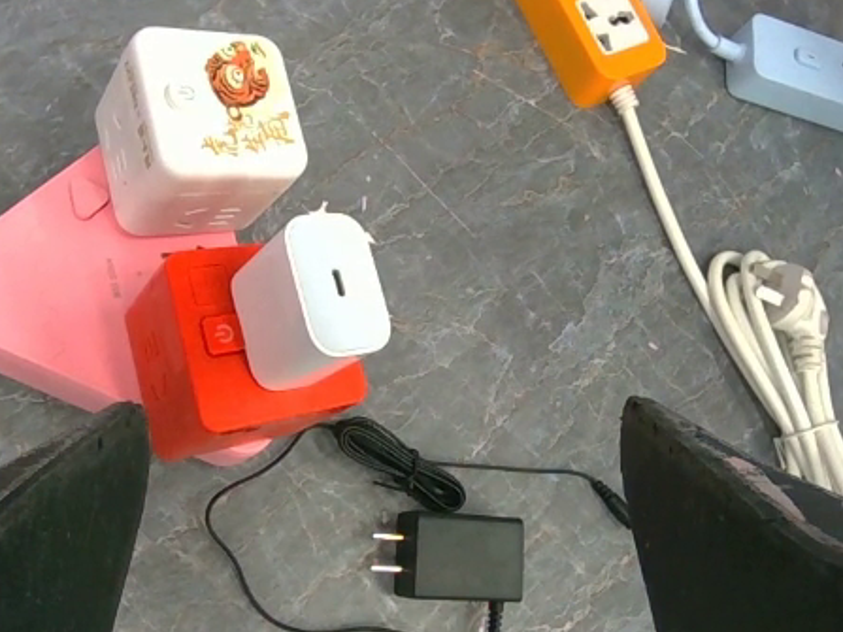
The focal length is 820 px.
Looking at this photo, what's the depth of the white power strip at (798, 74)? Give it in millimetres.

468 mm.

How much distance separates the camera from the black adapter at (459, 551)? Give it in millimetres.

331 mm.

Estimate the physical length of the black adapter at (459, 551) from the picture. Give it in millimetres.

53 mm.

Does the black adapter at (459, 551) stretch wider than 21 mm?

Yep.

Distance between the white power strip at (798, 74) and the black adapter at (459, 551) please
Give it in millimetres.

342 mm.

